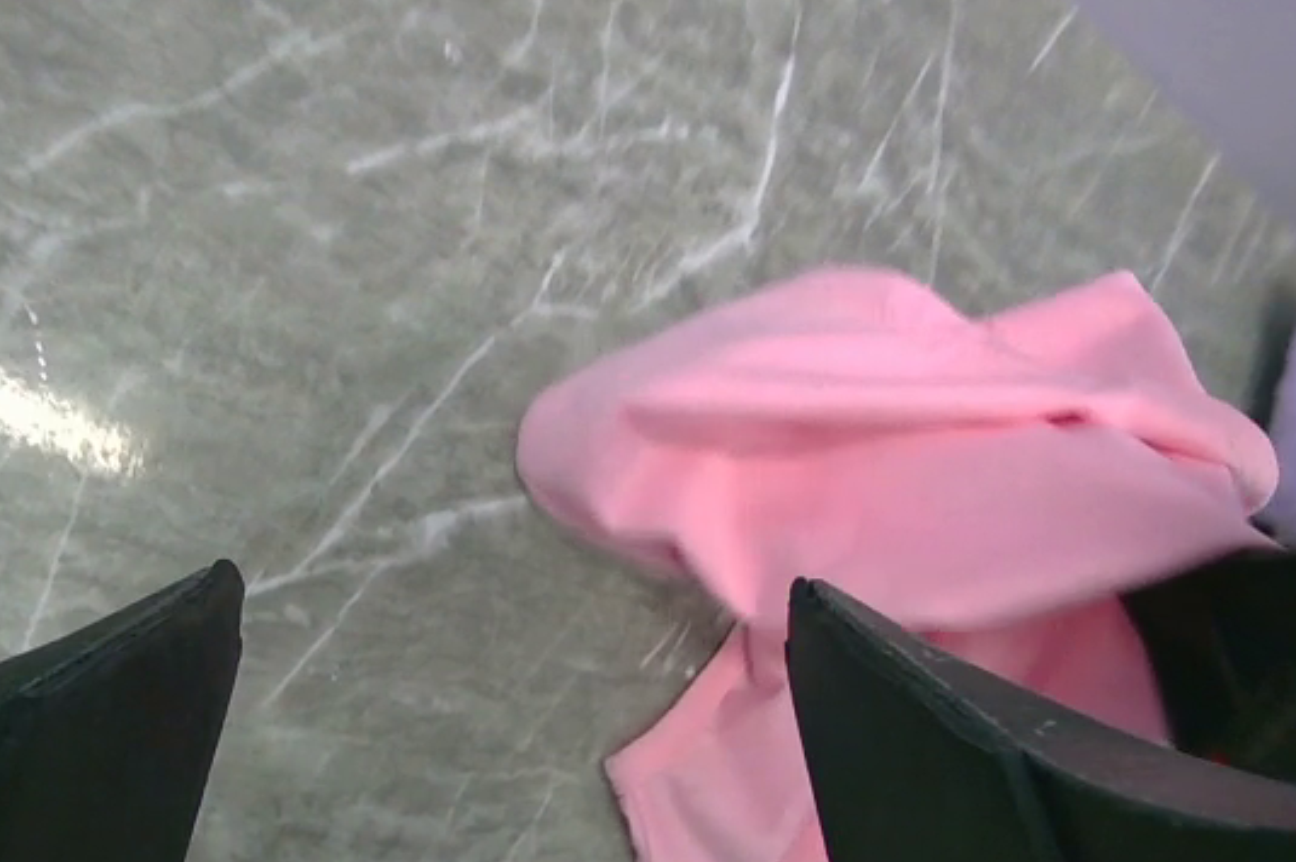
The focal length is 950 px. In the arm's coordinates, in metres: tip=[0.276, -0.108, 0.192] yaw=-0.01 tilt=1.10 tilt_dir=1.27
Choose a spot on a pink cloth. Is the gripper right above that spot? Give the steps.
Pink cloth: at (984, 475)
Spot straight below the gripper: (253, 604)
Error right in the picture ≈ 0.189 m
Error up in the picture ≈ 0.042 m
Picture right, in the arm's axes = (cos(yaw), sin(yaw)) = (cos(-0.01), sin(-0.01)) = (1.000, -0.010)
Picture up, in the arm's axes = (-sin(yaw), cos(yaw)) = (0.010, 1.000)
Move = error right * picture right + error up * picture up = 0.189 * (1.000, -0.010) + 0.042 * (0.010, 1.000) = (0.189, 0.040) m
Goal = tip + move = (0.276, -0.108) + (0.189, 0.040) = (0.465, -0.068) m
Distance to move = sqrt(0.189^2 + 0.040^2) = 0.193 m
Lined up (within 0.02 m)? 0.193 >= 0.02, so no
